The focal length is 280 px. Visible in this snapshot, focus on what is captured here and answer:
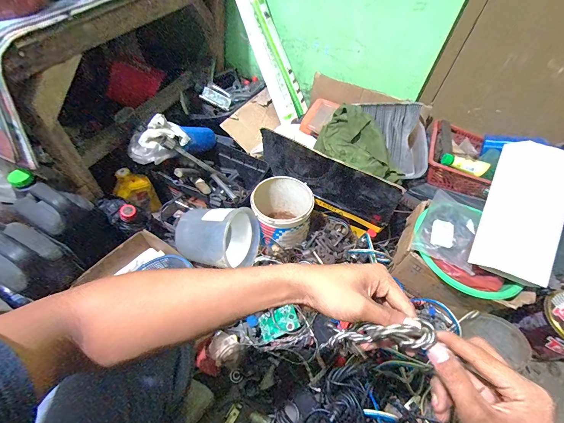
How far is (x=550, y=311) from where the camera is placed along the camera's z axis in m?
0.705

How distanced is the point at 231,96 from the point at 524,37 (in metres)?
0.851

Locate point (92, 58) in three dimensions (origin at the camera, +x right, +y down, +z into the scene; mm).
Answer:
(-439, -354, 657)

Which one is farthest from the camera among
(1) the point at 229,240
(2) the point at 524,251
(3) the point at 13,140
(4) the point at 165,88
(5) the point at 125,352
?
(4) the point at 165,88

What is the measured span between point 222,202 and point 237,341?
1.237 ft

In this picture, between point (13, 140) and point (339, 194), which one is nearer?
point (13, 140)

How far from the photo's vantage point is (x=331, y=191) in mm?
819

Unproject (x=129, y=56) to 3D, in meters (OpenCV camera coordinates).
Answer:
(-0.413, -0.419, 0.767)

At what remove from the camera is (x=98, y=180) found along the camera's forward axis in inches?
31.56

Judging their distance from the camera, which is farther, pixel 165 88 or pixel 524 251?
pixel 165 88

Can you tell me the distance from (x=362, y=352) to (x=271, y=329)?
227 mm

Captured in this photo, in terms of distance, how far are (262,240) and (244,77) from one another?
60.2 cm

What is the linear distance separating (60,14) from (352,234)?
0.889 metres

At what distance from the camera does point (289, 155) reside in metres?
0.812

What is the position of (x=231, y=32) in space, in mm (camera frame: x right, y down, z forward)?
(-179, -630, 998)

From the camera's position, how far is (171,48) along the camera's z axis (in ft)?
2.858

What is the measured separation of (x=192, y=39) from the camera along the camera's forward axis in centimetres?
89.7

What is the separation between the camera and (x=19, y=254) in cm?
57.3

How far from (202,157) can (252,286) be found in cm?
73.4

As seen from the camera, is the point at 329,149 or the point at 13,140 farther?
the point at 329,149

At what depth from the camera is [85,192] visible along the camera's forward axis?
78.7cm

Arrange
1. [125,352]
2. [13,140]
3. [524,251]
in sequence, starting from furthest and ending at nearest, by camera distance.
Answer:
[524,251]
[13,140]
[125,352]

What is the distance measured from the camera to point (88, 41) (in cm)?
61.5
